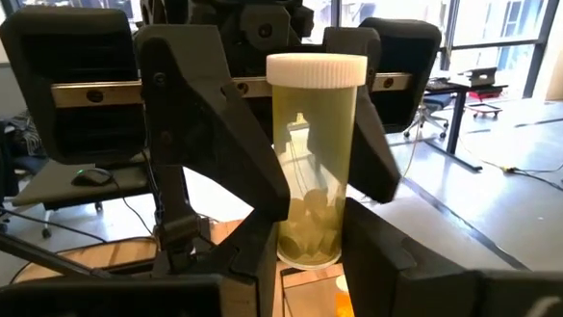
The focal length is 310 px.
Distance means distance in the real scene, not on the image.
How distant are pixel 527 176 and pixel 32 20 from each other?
3.387m

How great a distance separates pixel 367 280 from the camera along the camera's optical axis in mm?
73

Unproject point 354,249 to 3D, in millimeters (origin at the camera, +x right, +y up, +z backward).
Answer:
(19, -24, -83)

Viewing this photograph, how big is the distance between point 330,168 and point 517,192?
303.0 centimetres

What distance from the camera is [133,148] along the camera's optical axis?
0.476 feet

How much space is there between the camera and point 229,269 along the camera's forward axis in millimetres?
61

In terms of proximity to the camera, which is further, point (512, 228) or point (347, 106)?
point (512, 228)

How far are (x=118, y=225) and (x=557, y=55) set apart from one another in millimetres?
5386

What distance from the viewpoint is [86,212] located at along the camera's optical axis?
226.9cm

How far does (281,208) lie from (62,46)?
3.90 inches

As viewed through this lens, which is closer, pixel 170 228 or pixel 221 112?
pixel 221 112

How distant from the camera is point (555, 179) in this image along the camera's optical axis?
2.584m

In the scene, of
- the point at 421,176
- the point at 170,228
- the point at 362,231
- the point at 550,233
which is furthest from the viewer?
the point at 421,176

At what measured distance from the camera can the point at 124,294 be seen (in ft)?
0.115

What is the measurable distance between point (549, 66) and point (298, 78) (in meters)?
5.568

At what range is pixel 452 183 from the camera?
2643mm

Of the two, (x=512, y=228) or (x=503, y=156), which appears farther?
(x=503, y=156)

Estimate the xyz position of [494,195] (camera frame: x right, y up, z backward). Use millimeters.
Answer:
(1668, -287, -2445)

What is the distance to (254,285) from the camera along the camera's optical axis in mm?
59

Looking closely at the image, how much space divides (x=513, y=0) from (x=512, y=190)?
9.072 feet

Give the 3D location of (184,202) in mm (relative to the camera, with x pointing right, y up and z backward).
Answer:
(-183, -83, -587)

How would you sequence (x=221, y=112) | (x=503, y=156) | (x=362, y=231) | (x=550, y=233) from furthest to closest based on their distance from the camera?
1. (x=503, y=156)
2. (x=550, y=233)
3. (x=221, y=112)
4. (x=362, y=231)

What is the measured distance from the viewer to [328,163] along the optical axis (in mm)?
87
